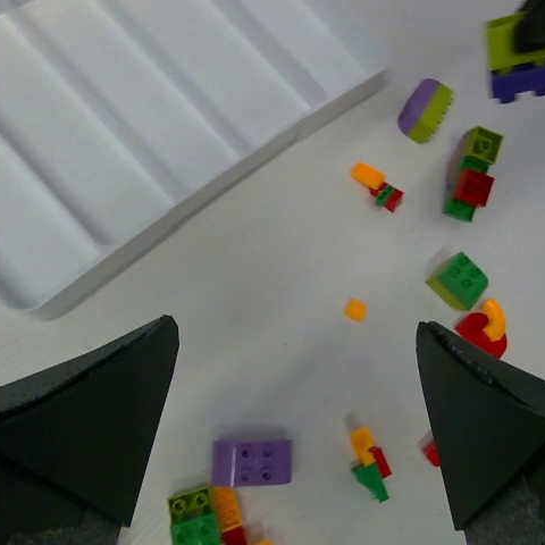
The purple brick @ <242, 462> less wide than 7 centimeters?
Yes.
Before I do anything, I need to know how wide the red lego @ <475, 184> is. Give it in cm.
3.6 centimeters.
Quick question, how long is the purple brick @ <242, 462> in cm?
5.9 centimeters.
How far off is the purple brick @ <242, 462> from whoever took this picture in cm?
32.9 centimeters.
